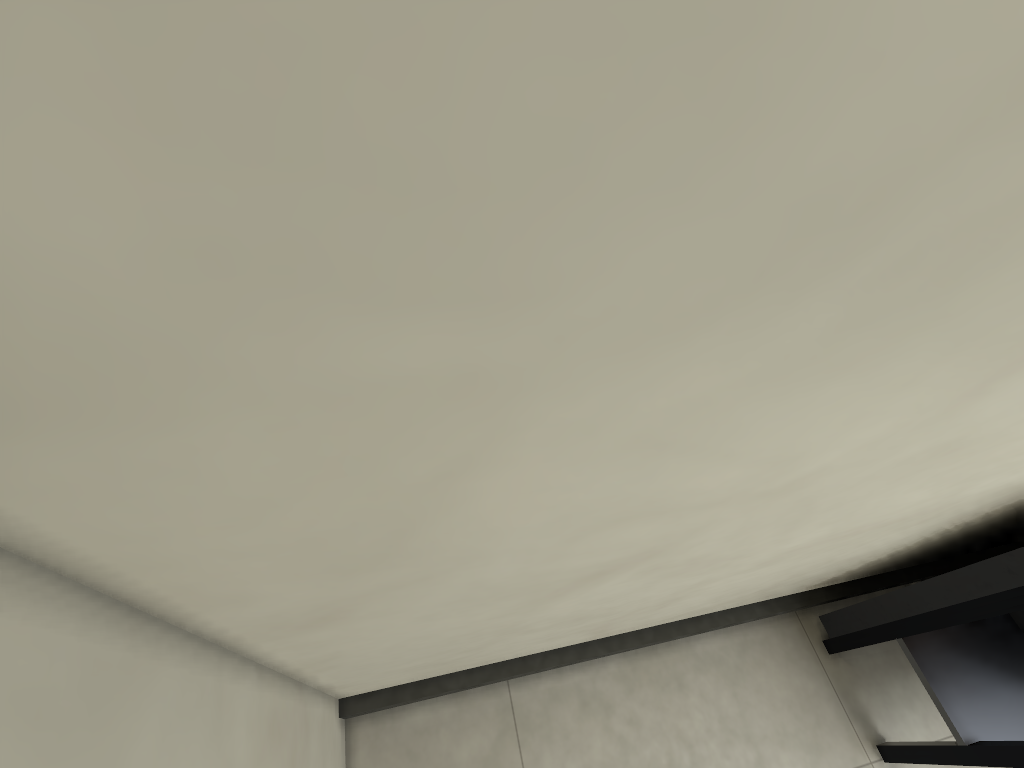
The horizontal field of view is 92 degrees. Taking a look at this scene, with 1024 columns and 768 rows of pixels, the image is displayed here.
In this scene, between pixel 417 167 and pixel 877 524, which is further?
pixel 877 524

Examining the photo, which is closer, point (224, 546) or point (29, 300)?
point (29, 300)

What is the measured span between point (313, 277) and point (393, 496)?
0.834ft

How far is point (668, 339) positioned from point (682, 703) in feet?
6.283

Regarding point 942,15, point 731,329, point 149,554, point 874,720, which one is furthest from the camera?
point 874,720

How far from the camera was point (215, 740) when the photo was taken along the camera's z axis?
0.671 m

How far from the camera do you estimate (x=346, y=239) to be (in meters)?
0.212

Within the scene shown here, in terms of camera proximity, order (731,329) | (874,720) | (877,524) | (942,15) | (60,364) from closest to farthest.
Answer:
(942,15) → (60,364) → (731,329) → (877,524) → (874,720)

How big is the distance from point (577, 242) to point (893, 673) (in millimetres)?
2495

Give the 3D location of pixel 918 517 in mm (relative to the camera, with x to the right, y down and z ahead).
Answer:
(909, 299, 1099)

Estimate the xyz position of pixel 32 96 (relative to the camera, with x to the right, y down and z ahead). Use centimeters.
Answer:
(-14.5, -8.7, 14.9)

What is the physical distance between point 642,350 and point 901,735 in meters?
2.346

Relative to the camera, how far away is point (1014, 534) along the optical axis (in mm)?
1867

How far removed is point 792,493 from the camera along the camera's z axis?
0.706 m

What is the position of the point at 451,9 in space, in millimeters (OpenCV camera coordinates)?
(-19, -117, 154)

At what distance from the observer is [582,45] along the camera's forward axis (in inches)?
6.69

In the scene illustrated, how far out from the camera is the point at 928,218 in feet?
0.926

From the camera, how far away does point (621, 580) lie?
37.82 inches

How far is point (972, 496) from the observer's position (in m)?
1.030

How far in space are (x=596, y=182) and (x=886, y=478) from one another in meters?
0.793

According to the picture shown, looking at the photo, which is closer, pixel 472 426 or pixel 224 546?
pixel 472 426

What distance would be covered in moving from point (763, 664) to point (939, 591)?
26.46 inches

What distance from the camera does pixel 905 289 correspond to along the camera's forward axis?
337mm
